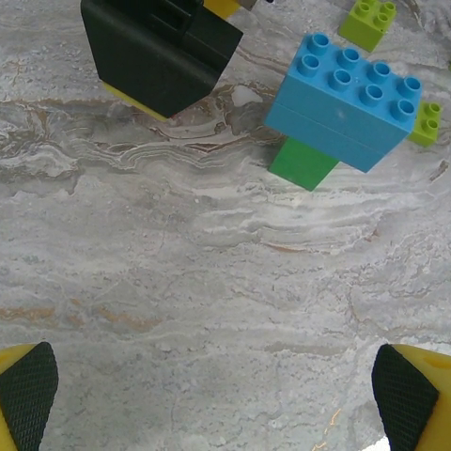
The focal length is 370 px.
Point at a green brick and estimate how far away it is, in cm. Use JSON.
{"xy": [303, 163], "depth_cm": 21.9}
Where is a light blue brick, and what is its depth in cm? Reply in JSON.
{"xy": [340, 99], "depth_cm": 16.8}
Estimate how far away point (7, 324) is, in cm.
18.2
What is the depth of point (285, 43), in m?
0.28
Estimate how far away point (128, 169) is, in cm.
22.3
